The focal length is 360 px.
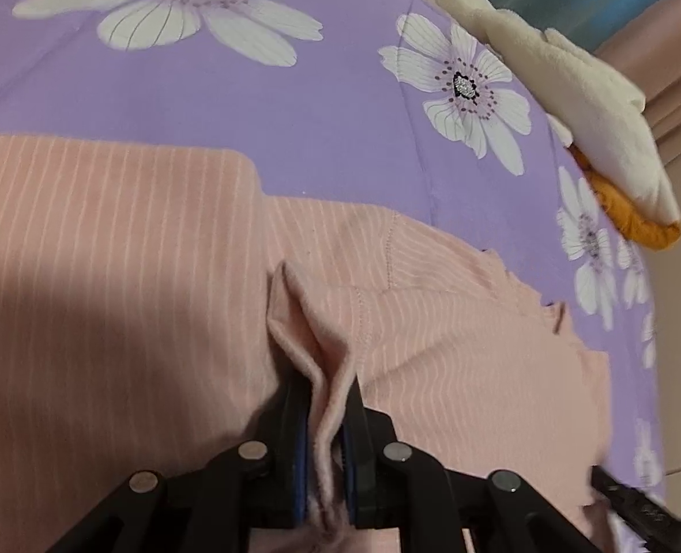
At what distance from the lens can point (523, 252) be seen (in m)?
0.290

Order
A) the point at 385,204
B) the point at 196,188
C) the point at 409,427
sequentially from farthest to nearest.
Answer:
the point at 385,204 > the point at 409,427 > the point at 196,188

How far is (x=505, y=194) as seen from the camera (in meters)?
0.320

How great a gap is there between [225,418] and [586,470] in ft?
0.989

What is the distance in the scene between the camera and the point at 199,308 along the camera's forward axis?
0.306ft

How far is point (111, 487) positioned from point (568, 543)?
4.12 inches

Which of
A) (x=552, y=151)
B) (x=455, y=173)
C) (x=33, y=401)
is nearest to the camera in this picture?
(x=33, y=401)

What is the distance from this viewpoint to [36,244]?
0.231 feet

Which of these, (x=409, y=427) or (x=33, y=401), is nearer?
(x=33, y=401)

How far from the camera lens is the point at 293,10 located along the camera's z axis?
266 mm

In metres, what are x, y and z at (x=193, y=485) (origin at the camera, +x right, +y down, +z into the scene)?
(-0.033, 0.047, 0.065)

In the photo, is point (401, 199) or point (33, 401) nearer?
point (33, 401)

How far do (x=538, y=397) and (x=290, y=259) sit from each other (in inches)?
7.12

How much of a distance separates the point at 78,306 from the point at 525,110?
0.530 metres

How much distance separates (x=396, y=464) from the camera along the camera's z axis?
0.071 m

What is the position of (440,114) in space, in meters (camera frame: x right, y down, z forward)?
(0.102, -0.163, 0.320)

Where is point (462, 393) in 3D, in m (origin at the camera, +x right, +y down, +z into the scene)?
(0.056, 0.052, 0.149)

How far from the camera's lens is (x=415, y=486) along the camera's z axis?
0.210 ft

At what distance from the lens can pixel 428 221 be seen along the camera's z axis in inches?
8.27

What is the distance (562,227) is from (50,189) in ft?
1.590

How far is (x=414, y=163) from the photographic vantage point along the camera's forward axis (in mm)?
238

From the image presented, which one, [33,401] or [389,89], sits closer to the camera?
[33,401]

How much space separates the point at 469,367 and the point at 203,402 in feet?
0.406
